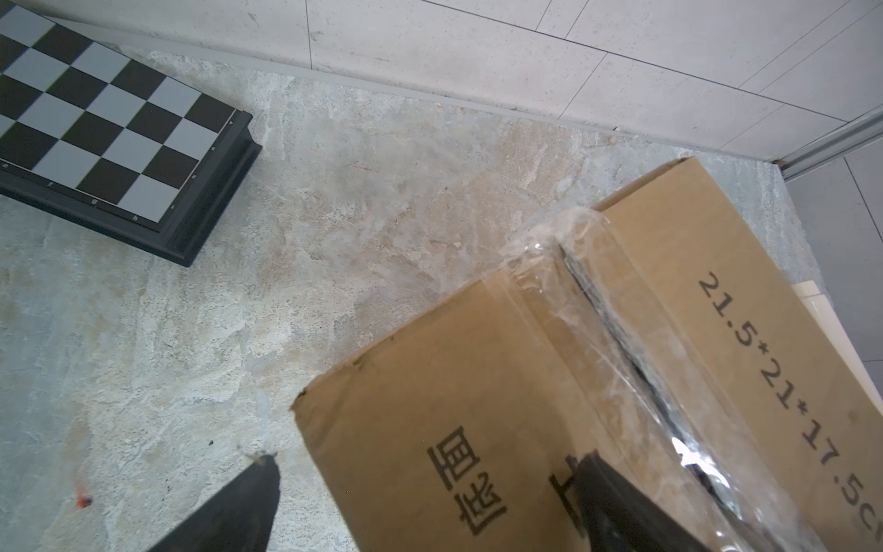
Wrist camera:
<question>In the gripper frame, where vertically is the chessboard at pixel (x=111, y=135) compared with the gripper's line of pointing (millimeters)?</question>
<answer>Up by 85 millimetres.</answer>
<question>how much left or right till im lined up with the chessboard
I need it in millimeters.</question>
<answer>Left by 229 millimetres.</answer>
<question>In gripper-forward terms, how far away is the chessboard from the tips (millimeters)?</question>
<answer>Roughly 194 millimetres.</answer>
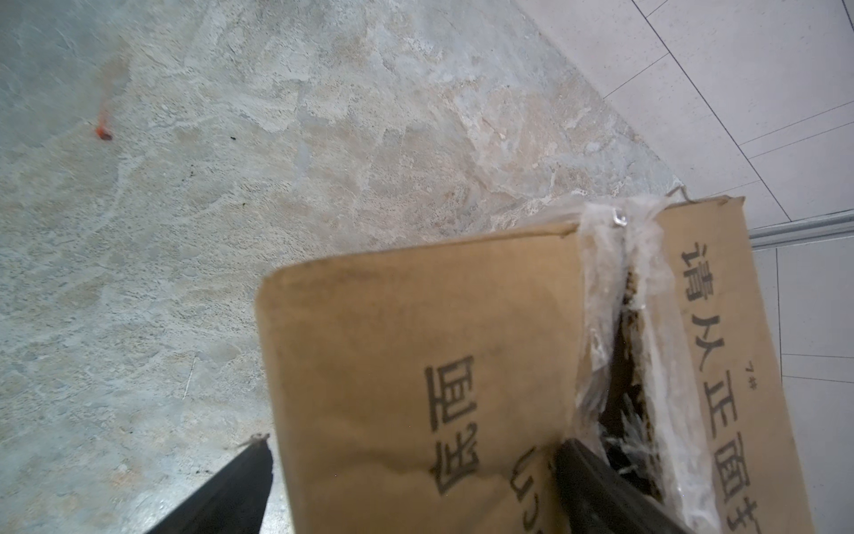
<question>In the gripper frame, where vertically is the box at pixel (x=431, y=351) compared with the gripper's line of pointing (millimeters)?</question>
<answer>Up by 51 millimetres.</answer>
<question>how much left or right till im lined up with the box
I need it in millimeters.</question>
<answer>Right by 4 millimetres.</answer>
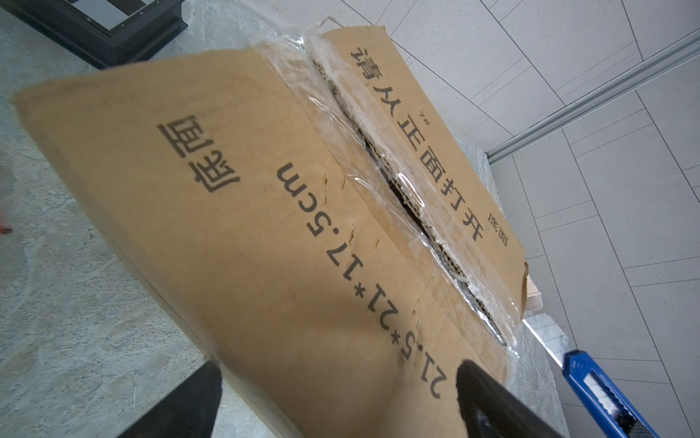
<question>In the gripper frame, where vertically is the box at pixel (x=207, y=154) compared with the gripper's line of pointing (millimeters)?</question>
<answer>Up by 72 millimetres.</answer>
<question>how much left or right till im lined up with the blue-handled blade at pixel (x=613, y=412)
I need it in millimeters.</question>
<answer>Right by 192 millimetres.</answer>
